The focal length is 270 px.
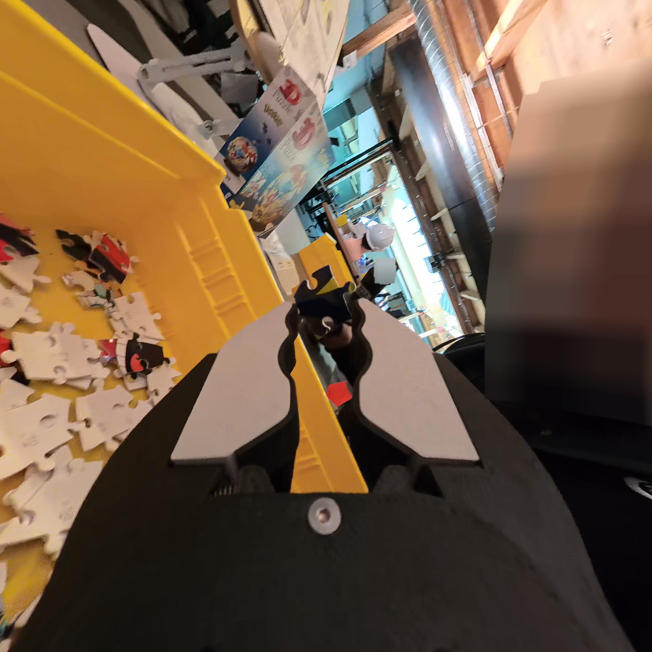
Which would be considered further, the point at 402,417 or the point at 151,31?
the point at 151,31

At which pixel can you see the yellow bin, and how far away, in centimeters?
(116, 169), 16.2 centimeters

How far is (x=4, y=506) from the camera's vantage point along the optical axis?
10.9cm

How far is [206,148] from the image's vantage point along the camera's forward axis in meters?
0.460

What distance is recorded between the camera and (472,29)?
3105mm

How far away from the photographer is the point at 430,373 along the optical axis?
0.278 ft

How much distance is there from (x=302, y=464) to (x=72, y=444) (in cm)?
14.4

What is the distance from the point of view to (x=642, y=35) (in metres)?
2.071

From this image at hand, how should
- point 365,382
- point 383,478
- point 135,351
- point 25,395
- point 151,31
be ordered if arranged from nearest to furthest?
1. point 383,478
2. point 365,382
3. point 25,395
4. point 135,351
5. point 151,31

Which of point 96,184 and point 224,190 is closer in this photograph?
point 96,184

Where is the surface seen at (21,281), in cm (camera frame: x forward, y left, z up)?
(14.2, 15.9, 2.3)

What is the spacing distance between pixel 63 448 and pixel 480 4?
494.8cm

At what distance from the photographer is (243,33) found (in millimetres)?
265

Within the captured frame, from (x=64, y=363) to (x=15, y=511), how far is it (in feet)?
0.215

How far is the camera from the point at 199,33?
2.059 metres

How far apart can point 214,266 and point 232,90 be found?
162.19 inches

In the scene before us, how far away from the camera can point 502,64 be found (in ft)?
10.732

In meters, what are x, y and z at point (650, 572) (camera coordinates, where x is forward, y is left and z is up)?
(0.202, -0.240, -0.182)
